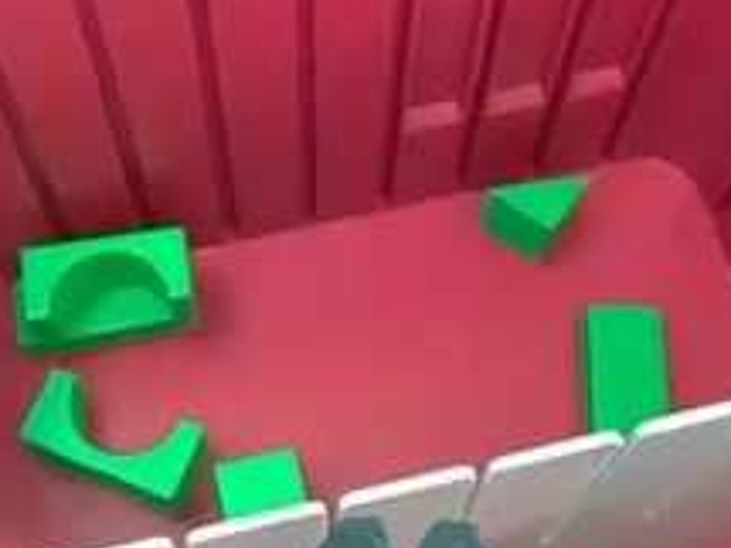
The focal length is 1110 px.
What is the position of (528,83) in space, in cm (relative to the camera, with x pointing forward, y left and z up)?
(33.1, -4.7, 5.4)

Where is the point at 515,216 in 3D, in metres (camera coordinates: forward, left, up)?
(0.356, -0.046, 0.017)

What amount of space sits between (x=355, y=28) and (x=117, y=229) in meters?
0.10

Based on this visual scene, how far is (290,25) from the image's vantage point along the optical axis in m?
0.28

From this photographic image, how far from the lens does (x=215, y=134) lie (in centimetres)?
31.0

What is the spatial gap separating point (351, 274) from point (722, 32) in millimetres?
128

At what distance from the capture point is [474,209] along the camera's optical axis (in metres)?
0.37

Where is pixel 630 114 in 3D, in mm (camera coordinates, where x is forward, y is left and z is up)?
(356, -82, 49)

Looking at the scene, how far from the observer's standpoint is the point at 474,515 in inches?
8.12

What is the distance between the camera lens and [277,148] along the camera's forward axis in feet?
1.06

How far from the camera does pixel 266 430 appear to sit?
13.02 inches

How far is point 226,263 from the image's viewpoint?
1.165ft

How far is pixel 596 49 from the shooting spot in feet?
1.07

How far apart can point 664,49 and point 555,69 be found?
3.4cm

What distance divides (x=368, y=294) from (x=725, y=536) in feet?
0.42

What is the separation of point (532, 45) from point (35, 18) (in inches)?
5.34

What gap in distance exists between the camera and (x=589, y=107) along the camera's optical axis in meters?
0.35
